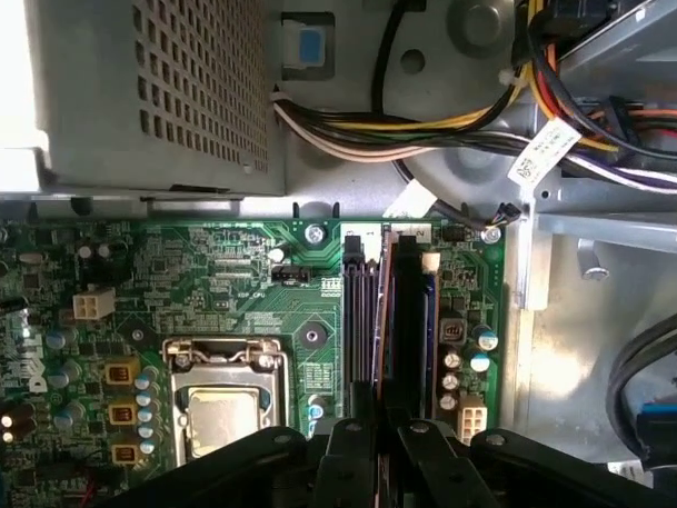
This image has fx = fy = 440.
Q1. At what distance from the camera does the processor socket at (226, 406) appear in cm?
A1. ~18.7 centimeters

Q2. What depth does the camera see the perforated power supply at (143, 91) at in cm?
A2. ~5.7 centimeters

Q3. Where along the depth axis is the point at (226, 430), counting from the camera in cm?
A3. ~18.8 centimeters

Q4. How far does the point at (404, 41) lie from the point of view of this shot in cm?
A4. ~18.1 centimeters

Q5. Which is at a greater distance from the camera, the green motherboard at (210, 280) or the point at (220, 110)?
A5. the green motherboard at (210, 280)

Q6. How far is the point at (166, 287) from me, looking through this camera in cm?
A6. ~18.6 centimeters

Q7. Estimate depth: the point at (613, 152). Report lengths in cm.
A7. ~16.2 centimeters

